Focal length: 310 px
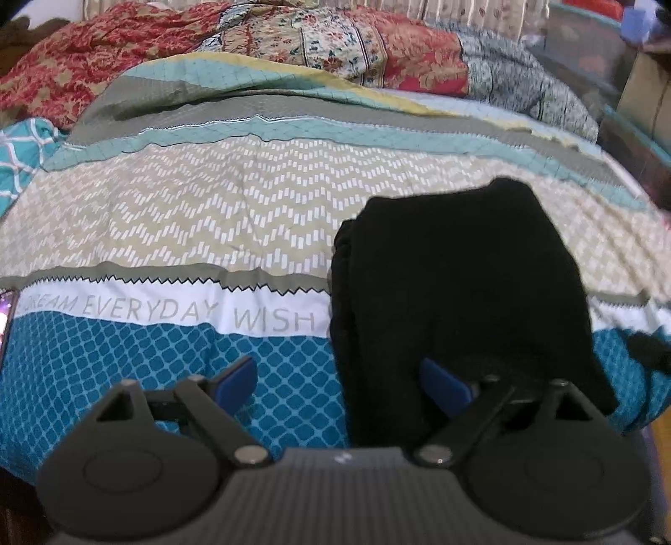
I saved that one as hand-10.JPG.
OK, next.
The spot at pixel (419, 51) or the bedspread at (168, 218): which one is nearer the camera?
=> the bedspread at (168, 218)
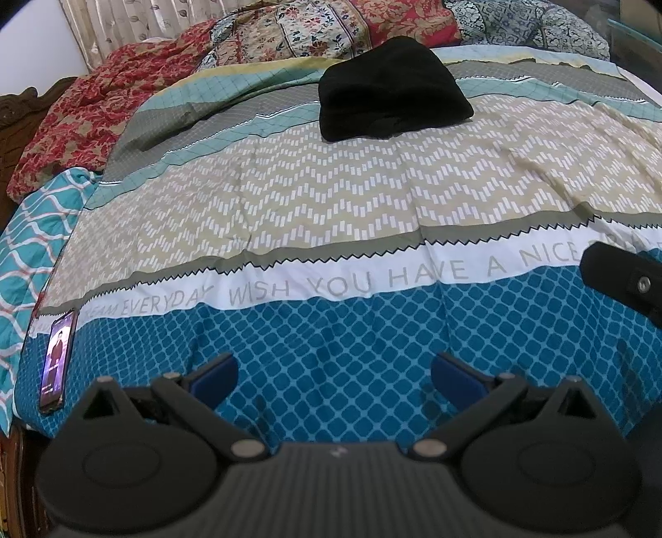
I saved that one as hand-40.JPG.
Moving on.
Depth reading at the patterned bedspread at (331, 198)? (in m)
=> 0.306 m
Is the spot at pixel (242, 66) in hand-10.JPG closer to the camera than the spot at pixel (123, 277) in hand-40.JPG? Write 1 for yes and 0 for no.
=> 0
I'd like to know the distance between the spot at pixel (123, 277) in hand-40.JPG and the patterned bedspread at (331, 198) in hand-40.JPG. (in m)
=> 0.274 m
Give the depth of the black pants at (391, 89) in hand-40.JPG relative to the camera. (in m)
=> 0.320 m
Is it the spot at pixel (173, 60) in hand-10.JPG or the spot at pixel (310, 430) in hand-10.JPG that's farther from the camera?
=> the spot at pixel (173, 60) in hand-10.JPG
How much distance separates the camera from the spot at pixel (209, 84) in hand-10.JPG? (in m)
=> 0.494 m
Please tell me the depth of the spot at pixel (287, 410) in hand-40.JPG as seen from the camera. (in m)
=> 0.181 m
